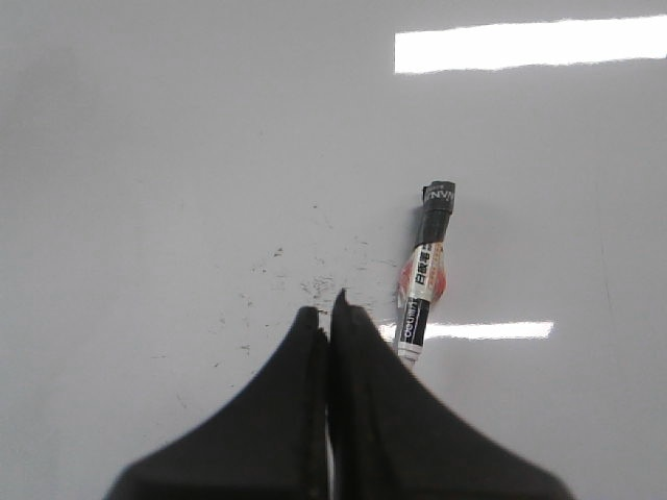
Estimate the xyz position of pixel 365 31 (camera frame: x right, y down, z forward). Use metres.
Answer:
(0.024, -0.152, 0.399)

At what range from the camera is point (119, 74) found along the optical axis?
397 millimetres

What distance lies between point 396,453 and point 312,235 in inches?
11.54

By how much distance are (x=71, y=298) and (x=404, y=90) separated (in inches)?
10.97

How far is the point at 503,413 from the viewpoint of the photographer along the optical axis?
32.1 cm

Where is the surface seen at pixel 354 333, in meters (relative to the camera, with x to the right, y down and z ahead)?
(0.004, 0.022, 0.104)

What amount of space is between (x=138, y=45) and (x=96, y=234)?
15.4cm

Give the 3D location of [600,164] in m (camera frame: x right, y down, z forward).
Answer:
(0.188, -0.044, 0.363)

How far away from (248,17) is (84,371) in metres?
0.286

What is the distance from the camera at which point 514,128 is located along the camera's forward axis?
1.222ft

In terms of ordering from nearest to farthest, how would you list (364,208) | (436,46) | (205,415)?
(205,415), (364,208), (436,46)

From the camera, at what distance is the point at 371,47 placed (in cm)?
39.5

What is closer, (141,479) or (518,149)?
(141,479)

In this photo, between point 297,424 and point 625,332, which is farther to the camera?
point 625,332

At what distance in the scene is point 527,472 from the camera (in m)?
0.060

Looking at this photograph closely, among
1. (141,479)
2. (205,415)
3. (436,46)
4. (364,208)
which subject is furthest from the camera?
(436,46)

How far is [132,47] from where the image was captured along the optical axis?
15.88 inches

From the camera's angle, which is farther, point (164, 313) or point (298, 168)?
point (298, 168)

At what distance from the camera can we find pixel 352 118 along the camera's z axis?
14.92 inches

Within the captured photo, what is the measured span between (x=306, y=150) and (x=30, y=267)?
0.685 feet

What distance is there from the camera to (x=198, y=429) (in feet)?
0.230

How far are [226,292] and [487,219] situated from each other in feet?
0.610

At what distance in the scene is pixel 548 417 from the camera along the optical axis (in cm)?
32.0
